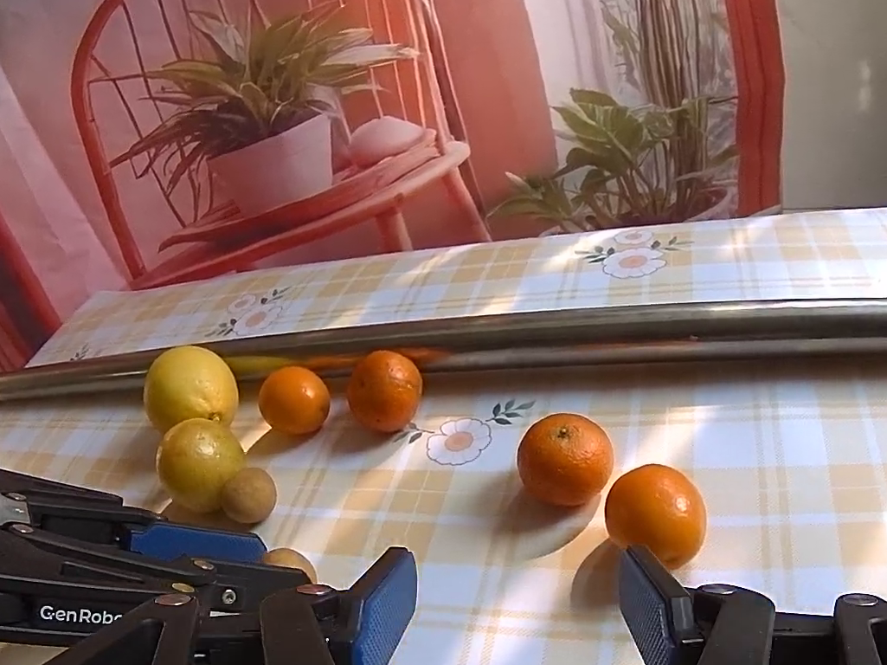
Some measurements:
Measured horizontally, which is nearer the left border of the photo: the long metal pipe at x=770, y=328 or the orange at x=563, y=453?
The orange.
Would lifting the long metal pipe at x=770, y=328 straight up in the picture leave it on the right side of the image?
Yes.
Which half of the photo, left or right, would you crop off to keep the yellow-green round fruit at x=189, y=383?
Right.
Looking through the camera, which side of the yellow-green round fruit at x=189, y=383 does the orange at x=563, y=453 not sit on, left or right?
Left.
